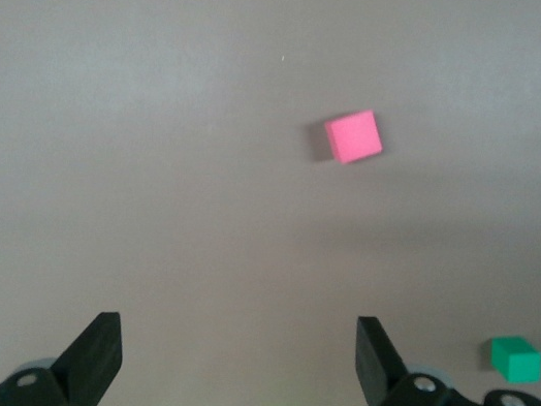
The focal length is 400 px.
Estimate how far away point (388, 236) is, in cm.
64.1
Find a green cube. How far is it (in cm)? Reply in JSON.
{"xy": [514, 357], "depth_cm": 62.5}
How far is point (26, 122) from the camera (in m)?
0.616
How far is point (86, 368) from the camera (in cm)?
12.3
